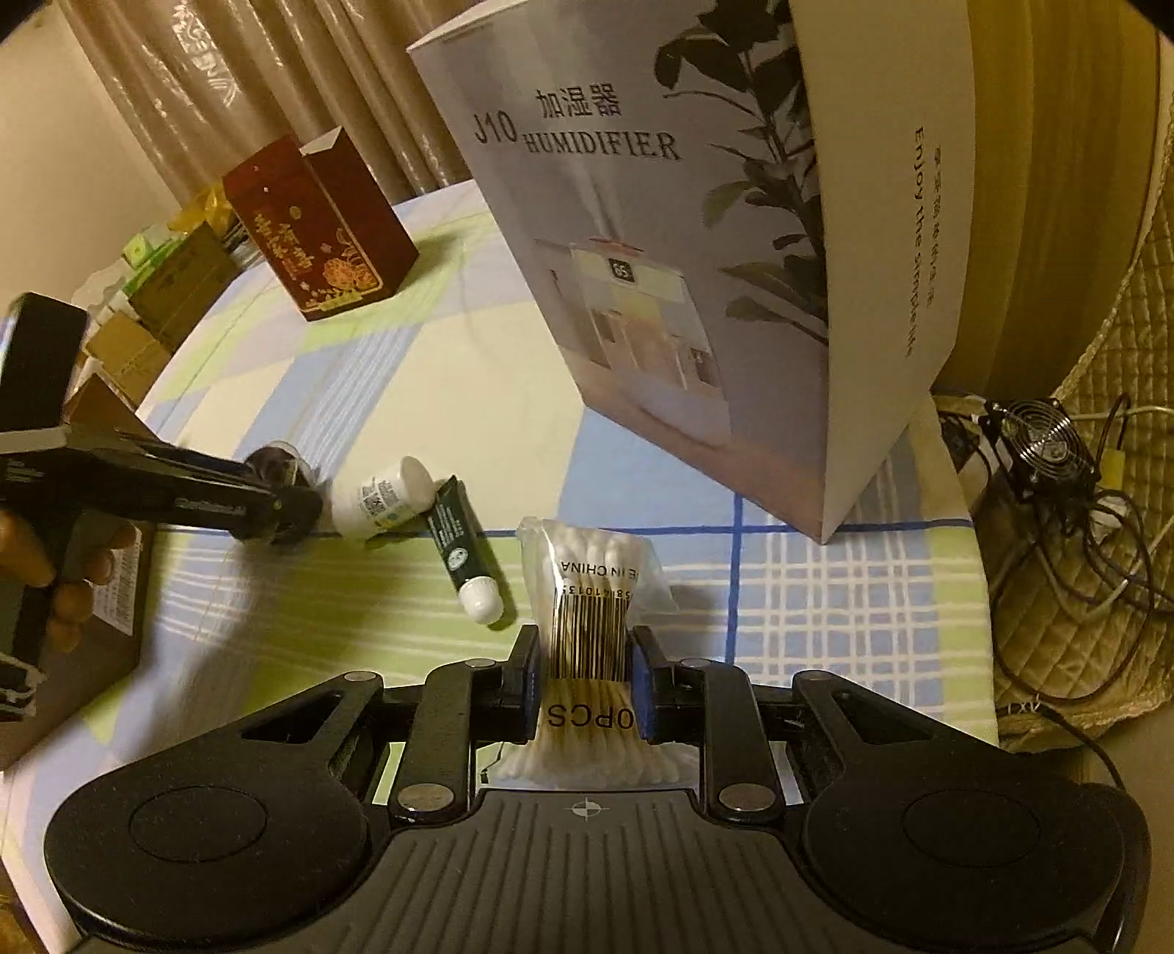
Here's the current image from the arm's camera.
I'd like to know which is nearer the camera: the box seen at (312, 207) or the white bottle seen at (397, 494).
the white bottle
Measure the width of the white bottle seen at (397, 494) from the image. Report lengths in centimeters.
around 2.7 cm
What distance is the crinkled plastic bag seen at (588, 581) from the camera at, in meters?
around 0.127 m
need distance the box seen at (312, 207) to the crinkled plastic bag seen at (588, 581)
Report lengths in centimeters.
around 39.1 cm
